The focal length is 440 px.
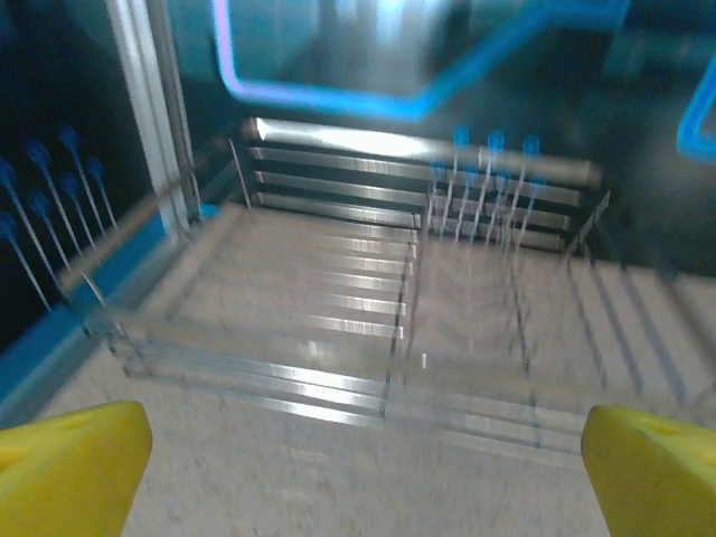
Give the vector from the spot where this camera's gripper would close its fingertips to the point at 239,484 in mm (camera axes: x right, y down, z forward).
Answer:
(-79, 109, 193)

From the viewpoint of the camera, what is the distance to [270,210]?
0.56 m

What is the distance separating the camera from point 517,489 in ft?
0.97

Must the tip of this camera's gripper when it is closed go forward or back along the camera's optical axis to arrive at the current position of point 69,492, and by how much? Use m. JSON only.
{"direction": "back", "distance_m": 0.023}

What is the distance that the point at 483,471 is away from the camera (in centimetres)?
30.4

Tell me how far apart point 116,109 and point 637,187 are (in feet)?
1.82

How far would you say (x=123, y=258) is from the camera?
487 millimetres

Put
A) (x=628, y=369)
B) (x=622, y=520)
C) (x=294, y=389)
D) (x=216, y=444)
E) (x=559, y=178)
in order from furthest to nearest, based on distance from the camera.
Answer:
(x=559, y=178) → (x=628, y=369) → (x=294, y=389) → (x=216, y=444) → (x=622, y=520)

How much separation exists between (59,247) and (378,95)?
0.35m

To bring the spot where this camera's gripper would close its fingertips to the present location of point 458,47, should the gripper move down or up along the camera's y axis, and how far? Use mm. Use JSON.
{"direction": "up", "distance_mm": 247}

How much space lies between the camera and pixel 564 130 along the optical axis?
440 mm

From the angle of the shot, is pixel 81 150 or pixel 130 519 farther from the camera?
pixel 81 150

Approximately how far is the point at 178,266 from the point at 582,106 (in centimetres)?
44.2

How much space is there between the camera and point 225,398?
0.34 meters

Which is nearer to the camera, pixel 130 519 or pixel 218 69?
pixel 130 519

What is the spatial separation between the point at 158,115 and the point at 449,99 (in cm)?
31.9

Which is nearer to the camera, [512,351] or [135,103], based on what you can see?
[512,351]

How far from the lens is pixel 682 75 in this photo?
39.3 centimetres

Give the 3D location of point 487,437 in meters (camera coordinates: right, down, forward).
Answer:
(0.097, 0.127, 0.325)

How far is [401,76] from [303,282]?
0.766 ft

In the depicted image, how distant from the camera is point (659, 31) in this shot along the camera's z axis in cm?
37.9

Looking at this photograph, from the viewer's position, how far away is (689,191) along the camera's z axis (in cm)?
44.9

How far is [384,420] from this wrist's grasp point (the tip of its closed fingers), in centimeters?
25.3

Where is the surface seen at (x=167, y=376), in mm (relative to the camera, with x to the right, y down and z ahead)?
(-155, 88, 351)

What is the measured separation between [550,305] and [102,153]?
48.8 cm

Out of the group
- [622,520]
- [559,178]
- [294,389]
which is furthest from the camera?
[559,178]

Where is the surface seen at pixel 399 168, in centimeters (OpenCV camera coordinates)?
(4.8, -11.4, 49.9)
